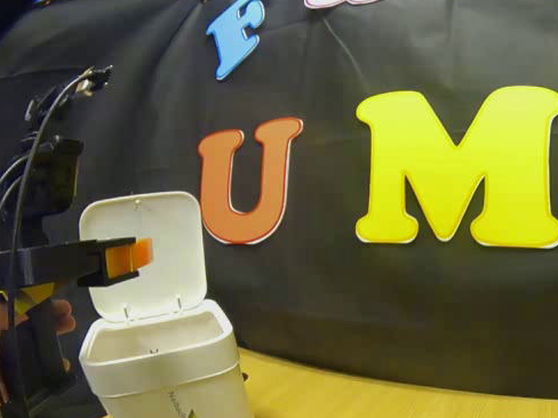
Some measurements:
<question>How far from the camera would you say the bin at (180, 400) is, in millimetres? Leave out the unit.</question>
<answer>365</answer>
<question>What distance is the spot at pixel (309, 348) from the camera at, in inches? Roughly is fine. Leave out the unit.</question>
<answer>30</answer>
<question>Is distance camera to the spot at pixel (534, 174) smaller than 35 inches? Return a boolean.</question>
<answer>True</answer>
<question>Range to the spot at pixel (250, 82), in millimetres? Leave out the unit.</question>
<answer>838</answer>
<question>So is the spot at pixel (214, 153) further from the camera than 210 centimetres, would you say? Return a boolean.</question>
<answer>False</answer>
